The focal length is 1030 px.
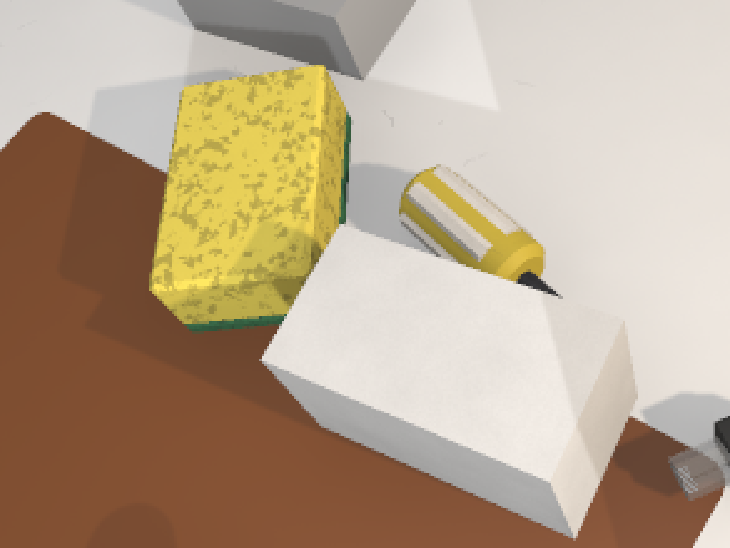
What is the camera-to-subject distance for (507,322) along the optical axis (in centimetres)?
27.4

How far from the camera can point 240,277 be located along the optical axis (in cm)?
33.2

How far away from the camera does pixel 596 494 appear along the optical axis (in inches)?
11.75

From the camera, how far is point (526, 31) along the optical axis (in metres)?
0.391

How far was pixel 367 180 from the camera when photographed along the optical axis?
37.9 cm

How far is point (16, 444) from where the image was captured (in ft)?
1.204

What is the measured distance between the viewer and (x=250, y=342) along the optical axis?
0.359 m

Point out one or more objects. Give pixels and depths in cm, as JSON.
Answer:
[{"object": "block", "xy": [459, 374], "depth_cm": 27.1}, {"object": "screwdriver", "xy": [469, 227], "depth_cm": 32.6}, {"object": "sponge", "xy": [250, 198], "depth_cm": 34.6}]
